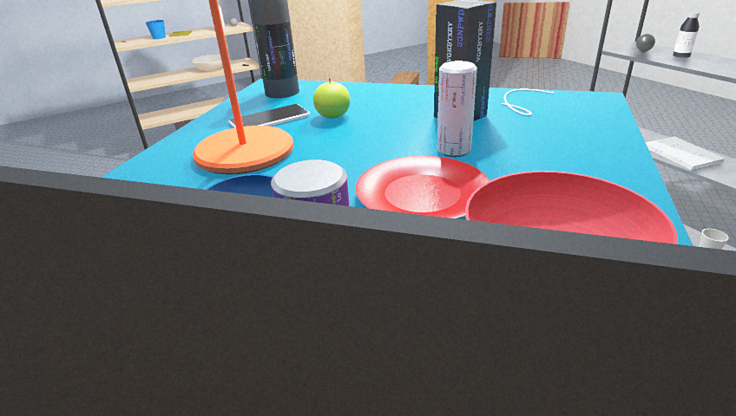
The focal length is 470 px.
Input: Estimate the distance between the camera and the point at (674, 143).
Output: 1.642 m.
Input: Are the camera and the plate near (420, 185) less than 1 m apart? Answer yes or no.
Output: Yes.
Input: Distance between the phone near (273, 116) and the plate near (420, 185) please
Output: 0.382 m.
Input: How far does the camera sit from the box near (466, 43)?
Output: 0.749 m.
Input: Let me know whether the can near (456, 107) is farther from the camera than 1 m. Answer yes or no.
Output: No.
